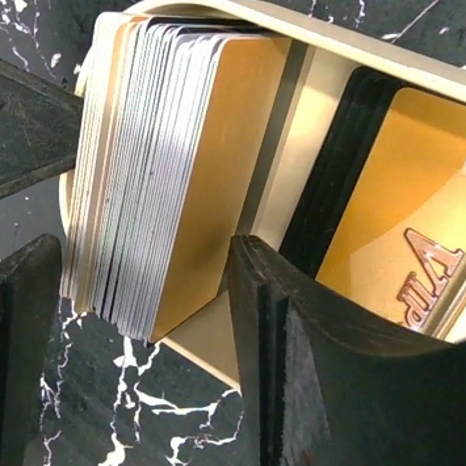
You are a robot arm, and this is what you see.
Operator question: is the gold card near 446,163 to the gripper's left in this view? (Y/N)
N
